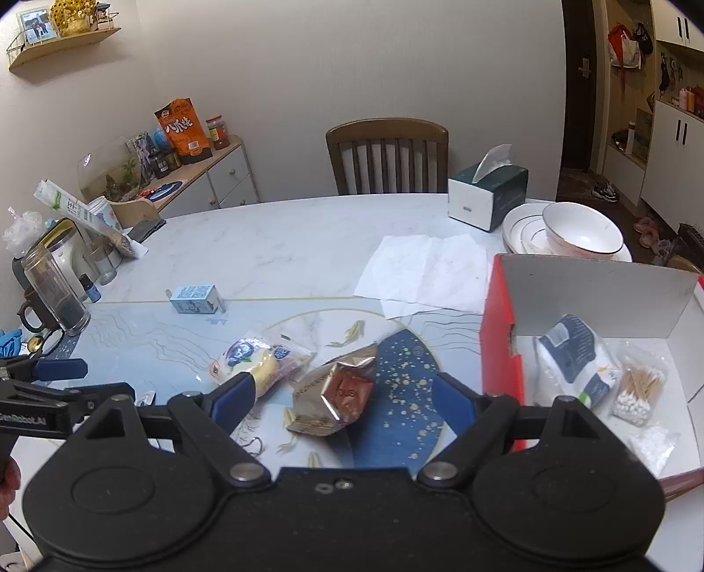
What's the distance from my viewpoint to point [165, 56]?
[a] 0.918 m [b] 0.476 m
a
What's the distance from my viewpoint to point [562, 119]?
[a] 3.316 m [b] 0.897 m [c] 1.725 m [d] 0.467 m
b
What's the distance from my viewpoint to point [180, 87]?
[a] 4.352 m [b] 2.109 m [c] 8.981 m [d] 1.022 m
d
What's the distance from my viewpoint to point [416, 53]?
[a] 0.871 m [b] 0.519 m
a
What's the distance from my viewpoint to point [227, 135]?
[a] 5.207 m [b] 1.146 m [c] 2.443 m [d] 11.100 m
b
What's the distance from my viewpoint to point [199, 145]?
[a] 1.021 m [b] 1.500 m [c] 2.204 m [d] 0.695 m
a
